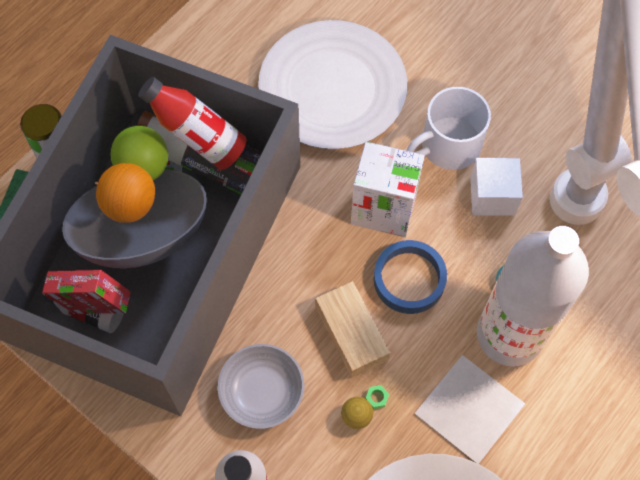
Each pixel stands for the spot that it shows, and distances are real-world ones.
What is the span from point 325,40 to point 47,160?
18.26 inches

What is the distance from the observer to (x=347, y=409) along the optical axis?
1.26 meters

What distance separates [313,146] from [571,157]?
0.36m

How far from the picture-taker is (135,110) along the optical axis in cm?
144.9

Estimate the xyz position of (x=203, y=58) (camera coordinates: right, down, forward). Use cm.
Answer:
(-16.9, -26.3, 149.4)

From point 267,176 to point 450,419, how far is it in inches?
14.86

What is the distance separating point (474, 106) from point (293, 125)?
0.27m

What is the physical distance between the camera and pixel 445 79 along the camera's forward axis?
1481 millimetres

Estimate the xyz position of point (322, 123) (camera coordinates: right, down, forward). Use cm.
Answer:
(0.4, -16.3, 144.8)

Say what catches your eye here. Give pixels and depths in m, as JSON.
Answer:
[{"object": "nut", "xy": [382, 392], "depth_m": 1.291}, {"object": "bottle", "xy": [532, 295], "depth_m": 1.098}]

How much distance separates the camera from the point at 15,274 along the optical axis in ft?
4.17

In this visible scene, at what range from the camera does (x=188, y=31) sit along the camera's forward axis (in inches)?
59.51

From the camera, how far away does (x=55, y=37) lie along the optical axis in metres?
2.43

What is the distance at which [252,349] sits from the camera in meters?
1.30

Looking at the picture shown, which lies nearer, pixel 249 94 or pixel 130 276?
pixel 249 94

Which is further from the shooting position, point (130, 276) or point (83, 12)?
point (83, 12)

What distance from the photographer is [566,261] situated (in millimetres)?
1062

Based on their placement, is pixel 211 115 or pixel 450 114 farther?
pixel 450 114
